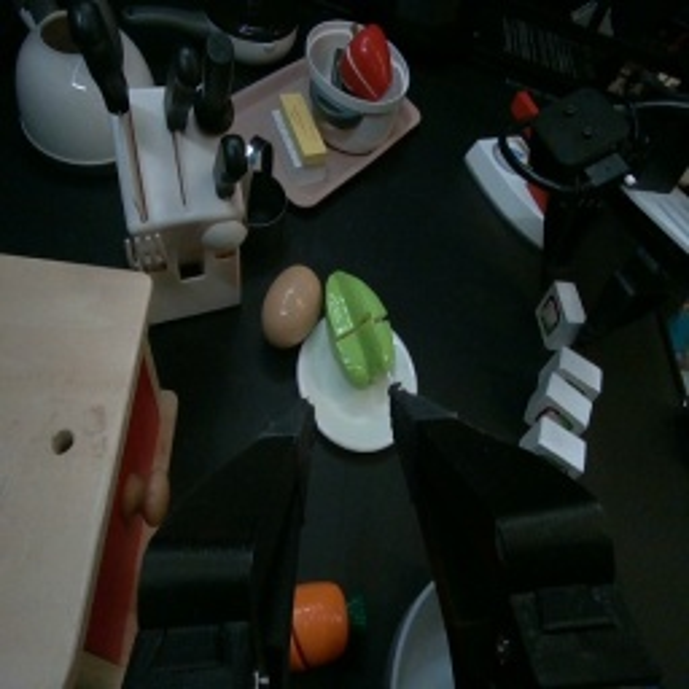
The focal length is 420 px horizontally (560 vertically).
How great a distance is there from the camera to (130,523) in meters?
0.258

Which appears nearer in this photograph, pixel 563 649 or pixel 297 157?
pixel 563 649

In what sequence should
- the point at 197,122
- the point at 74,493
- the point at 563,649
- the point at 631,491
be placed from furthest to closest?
1. the point at 631,491
2. the point at 197,122
3. the point at 74,493
4. the point at 563,649

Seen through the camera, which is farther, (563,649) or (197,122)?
(197,122)

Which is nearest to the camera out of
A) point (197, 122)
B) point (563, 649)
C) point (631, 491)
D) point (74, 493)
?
point (563, 649)

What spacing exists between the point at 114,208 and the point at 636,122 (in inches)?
17.32

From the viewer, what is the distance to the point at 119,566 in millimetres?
246

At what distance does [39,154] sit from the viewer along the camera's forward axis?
1.373 ft

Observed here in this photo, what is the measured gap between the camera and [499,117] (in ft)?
1.997

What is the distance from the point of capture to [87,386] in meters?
0.213

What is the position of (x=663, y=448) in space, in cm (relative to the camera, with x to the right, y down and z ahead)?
(32.0, 7.6, 42.1)

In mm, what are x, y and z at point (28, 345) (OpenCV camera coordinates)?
(-164, -1, 215)

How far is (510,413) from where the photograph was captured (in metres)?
0.398

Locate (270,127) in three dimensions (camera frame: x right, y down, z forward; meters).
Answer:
(-0.088, -0.193, 0.491)

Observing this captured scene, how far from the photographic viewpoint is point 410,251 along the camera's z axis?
18.16 inches

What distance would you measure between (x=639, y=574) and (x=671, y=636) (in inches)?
1.47

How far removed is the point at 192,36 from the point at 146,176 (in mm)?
298

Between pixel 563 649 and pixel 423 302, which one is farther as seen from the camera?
pixel 423 302

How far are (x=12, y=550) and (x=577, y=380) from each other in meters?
0.407

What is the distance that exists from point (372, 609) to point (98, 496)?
19.5 centimetres

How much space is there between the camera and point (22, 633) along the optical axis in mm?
162

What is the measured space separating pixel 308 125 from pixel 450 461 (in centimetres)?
44.6

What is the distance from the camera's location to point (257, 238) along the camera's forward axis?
40.9 centimetres
